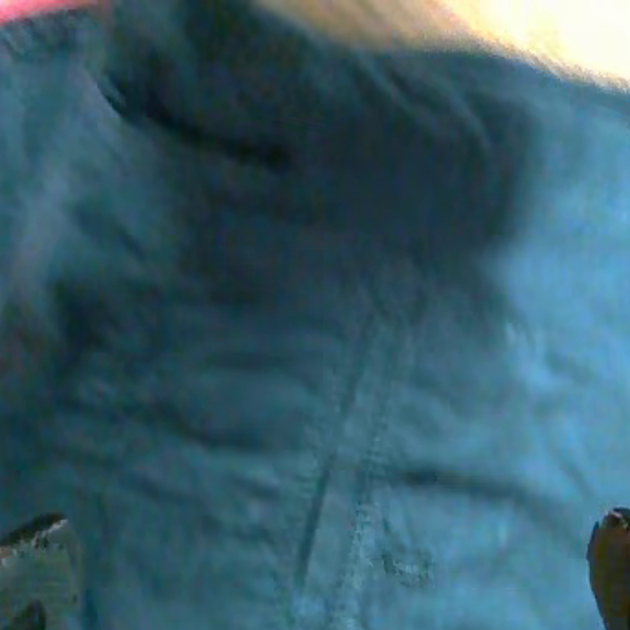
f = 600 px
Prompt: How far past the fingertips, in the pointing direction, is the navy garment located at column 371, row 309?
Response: 4.5 in

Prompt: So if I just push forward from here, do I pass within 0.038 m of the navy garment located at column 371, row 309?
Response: Yes

